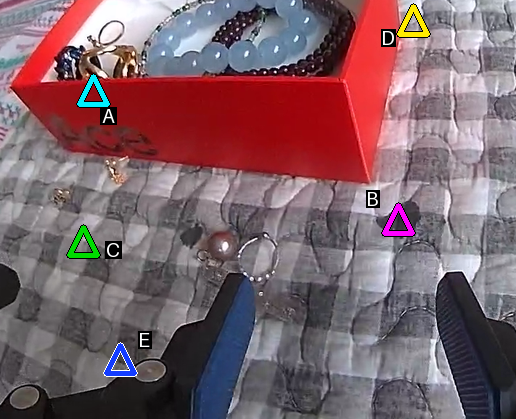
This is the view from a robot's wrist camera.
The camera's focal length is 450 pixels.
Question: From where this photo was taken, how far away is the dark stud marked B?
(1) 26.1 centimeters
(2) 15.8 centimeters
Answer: 2

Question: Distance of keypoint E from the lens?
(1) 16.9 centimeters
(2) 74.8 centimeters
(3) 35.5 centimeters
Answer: 1

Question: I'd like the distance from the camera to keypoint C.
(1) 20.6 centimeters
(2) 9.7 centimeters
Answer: 1

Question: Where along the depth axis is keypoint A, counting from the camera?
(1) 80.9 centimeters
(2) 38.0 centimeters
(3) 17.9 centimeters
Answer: 3

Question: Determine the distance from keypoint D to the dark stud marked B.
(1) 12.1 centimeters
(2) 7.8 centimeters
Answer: 1

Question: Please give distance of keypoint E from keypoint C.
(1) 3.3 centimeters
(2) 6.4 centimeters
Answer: 2

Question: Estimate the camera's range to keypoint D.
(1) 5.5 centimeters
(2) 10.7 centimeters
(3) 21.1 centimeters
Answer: 3

